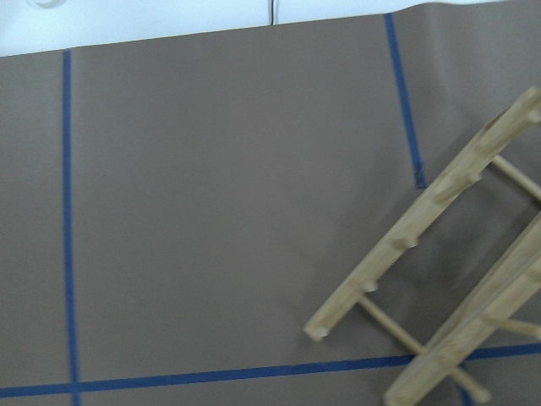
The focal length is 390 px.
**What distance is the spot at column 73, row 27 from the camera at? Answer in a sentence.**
The camera is 0.607 meters from the spot at column 73, row 27.

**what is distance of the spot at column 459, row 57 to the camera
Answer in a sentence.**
It's roughly 0.455 meters from the lens.

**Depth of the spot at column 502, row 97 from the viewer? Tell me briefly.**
0.443 meters, roughly.

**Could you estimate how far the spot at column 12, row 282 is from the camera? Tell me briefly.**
Roughly 0.447 meters from the viewpoint.

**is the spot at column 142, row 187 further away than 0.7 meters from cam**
No

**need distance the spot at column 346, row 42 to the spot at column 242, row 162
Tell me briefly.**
Somewhere around 0.191 meters.

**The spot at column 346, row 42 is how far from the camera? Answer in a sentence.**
I'd estimate 0.469 meters.

